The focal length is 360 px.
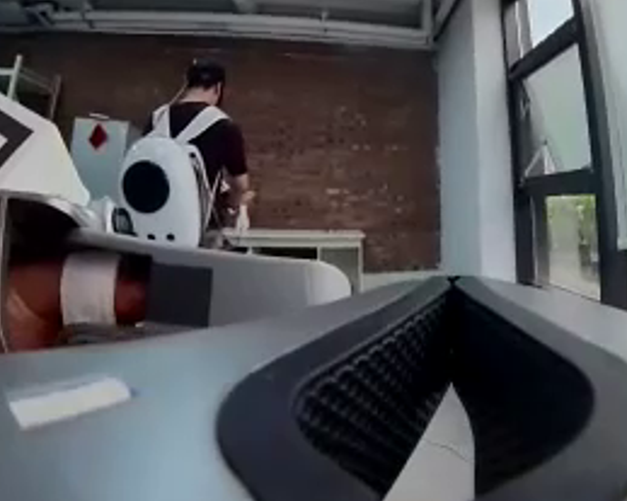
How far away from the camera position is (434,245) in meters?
3.310

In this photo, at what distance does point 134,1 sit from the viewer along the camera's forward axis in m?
3.154

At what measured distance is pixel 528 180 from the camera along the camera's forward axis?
1.948 m

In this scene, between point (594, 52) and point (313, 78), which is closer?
point (594, 52)

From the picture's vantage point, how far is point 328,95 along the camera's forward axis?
3.163 metres

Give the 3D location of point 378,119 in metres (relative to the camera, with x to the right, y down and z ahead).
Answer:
(0.547, -1.150, 3.167)

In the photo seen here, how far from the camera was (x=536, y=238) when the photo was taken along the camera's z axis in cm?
210.0

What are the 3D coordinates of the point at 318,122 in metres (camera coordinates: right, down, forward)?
(0.002, -1.104, 3.203)

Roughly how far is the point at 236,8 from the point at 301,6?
64.7cm

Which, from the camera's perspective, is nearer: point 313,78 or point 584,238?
point 584,238

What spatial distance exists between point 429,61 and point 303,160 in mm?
1530

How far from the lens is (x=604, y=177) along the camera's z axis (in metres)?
1.209

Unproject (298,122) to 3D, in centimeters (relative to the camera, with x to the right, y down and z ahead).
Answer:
(-16.8, -109.7, 321.5)

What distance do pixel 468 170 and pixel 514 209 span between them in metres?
0.424

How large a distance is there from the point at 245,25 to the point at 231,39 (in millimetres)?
320

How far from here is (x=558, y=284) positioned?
78.56 inches

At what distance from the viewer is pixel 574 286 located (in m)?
1.812

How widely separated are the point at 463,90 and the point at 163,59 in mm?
2777

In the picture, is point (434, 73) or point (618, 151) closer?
point (618, 151)

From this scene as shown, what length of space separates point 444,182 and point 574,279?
1503 millimetres

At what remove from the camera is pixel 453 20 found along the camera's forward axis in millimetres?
2424

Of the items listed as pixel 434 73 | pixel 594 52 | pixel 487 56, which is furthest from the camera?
pixel 434 73

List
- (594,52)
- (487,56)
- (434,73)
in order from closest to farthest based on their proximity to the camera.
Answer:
1. (594,52)
2. (487,56)
3. (434,73)
